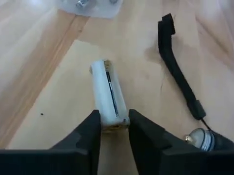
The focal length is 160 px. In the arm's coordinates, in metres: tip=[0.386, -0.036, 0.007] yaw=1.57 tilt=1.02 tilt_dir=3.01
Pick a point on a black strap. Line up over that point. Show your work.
Black strap: at (176, 68)
Where the gripper would land: (114, 116)
Offset right in the picture ≈ 0.065 m
Offset up in the picture ≈ 0.057 m
Picture right, in the arm's axes = (cos(yaw), sin(yaw)) = (cos(1.57), sin(1.57)) = (0.001, 1.000)
Picture up, in the arm's axes = (-sin(yaw), cos(yaw)) = (-1.000, 0.001)
Move = offset right · picture right + offset up · picture up = 0.065 · (0.001, 1.000) + 0.057 · (-1.000, 0.001) = (-0.057, 0.065) m
Goal = tip + move = (0.386, -0.036) + (-0.057, 0.065) = (0.329, 0.029) m
Distance to move = √((-0.057)² + 0.065²) = 0.086 m
Lined up to begin with (within 0.02 m)? 0.086 ≥ 0.02, so no
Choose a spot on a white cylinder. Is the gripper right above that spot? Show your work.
White cylinder: at (107, 92)
Where the gripper would land: (114, 116)
Offset right in the picture ≈ -0.008 m
Offset up in the picture ≈ 0.011 m
Picture right, in the arm's axes = (cos(yaw), sin(yaw)) = (cos(1.57), sin(1.57)) = (0.001, 1.000)
Picture up, in the arm's axes = (-sin(yaw), cos(yaw)) = (-1.000, 0.001)
Move = offset right · picture right + offset up · picture up = -0.008 · (0.001, 1.000) + 0.011 · (-1.000, 0.001) = (-0.011, -0.008) m
Goal = tip + move = (0.386, -0.036) + (-0.011, -0.008) = (0.375, -0.044) m
Distance to move = √((-0.011)² + (-0.008)²) = 0.014 m
Lined up (within 0.02 m)? 0.014 < 0.02, so yes
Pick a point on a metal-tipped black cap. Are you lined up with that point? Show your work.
Metal-tipped black cap: at (204, 140)
Where the gripper would land: (114, 116)
Offset right in the picture ≈ 0.052 m
Offset up in the picture ≈ -0.018 m
Picture right, in the arm's axes = (cos(yaw), sin(yaw)) = (cos(1.57), sin(1.57)) = (0.001, 1.000)
Picture up, in the arm's axes = (-sin(yaw), cos(yaw)) = (-1.000, 0.001)
Move = offset right · picture right + offset up · picture up = 0.052 · (0.001, 1.000) + (-0.018) · (-1.000, 0.001) = (0.018, 0.052) m
Goal = tip + move = (0.386, -0.036) + (0.018, 0.052) = (0.404, 0.016) m
Distance to move = √(0.018² + 0.052²) = 0.055 m
Lined up (within 0.02 m)? 0.055 ≥ 0.02, so no
